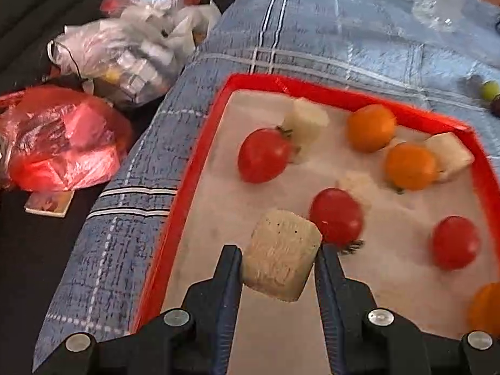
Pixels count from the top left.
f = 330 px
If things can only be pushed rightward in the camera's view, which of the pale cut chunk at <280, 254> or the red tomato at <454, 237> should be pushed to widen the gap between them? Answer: the red tomato
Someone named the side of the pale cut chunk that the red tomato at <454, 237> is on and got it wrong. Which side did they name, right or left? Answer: left
